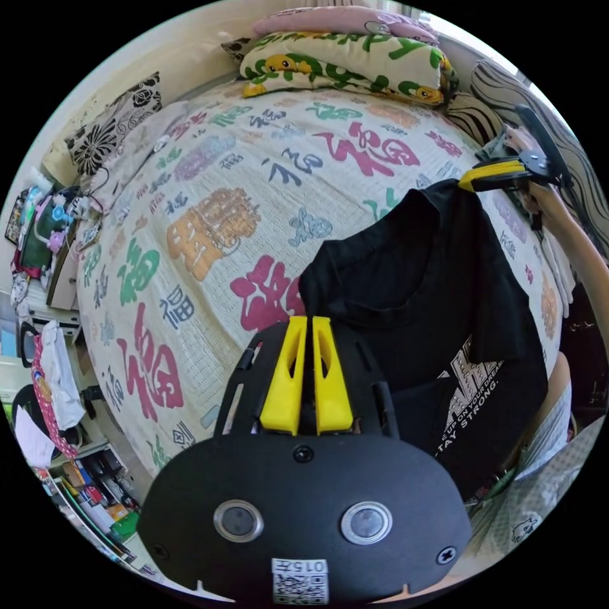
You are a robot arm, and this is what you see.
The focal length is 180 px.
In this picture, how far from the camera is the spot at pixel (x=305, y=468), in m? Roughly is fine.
about 0.04 m
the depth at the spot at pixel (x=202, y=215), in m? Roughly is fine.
about 0.31 m
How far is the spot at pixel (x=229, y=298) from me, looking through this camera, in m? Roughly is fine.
about 0.27 m
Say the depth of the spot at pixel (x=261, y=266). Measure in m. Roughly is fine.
about 0.28 m
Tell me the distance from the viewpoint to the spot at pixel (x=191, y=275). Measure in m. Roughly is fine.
about 0.29 m
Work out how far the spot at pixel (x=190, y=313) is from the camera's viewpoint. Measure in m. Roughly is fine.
about 0.28 m
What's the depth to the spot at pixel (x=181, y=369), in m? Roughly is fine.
about 0.26 m
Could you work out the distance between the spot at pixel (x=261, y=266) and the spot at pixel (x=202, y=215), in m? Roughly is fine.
about 0.19 m
